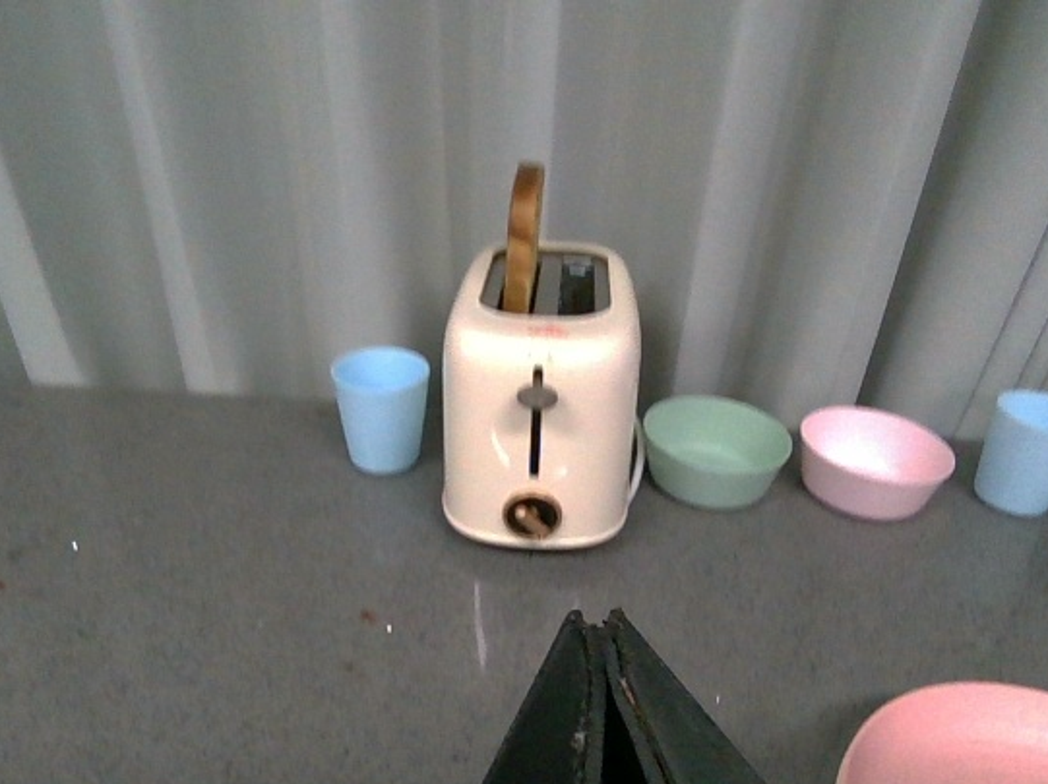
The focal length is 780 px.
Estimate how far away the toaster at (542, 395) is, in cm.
50.0
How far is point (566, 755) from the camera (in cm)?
7.1
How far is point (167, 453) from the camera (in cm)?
65.6
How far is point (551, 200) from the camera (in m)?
0.642
